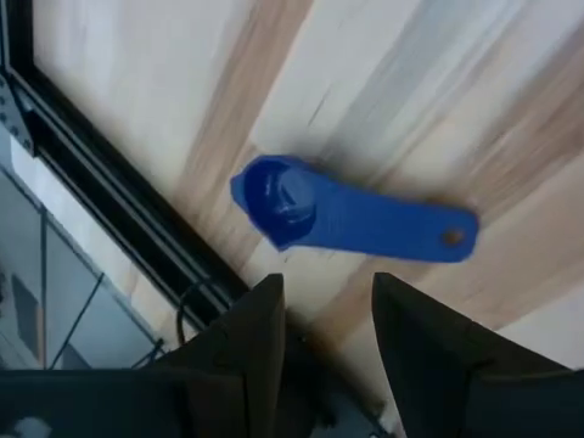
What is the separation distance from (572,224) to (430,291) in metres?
0.076

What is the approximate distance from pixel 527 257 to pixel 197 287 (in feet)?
0.743

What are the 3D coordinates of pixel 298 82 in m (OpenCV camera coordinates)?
(0.003, -0.072, 0.209)

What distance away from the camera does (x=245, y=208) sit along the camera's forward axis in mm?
237

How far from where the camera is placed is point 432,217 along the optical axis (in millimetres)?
184

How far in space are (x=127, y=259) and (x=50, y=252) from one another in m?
2.547

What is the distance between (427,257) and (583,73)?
0.097 metres

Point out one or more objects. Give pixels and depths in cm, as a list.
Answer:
- dark blue cup (287, 207): 23.9 cm

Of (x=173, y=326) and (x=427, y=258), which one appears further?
(x=173, y=326)

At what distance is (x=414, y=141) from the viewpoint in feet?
0.611

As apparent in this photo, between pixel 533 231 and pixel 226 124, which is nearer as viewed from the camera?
pixel 533 231

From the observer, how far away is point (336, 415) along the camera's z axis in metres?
0.271

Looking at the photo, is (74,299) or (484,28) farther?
(74,299)

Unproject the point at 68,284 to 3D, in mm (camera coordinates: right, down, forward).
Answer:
(-1457, 425, 2543)

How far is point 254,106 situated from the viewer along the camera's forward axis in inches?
9.11

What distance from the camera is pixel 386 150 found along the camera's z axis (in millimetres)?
196

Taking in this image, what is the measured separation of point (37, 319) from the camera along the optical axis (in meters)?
3.153

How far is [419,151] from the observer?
0.187 metres
